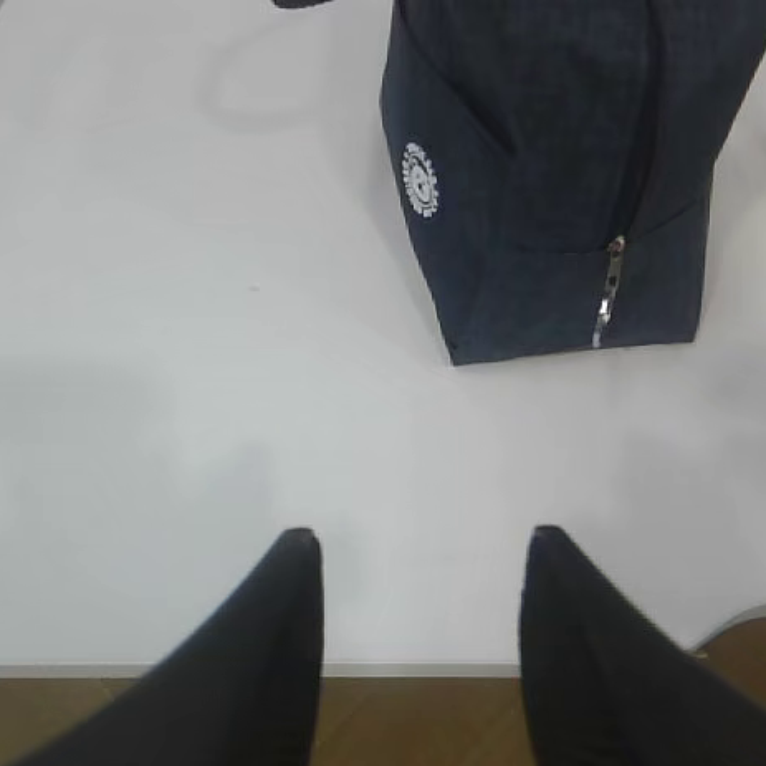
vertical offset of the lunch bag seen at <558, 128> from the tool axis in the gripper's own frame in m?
Up: 0.046 metres.

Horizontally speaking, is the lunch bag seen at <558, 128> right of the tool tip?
Yes.

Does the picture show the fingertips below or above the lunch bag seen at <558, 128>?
Below.

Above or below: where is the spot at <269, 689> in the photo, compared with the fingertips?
Below.

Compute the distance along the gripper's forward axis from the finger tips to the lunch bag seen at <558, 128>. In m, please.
About 0.243 metres.

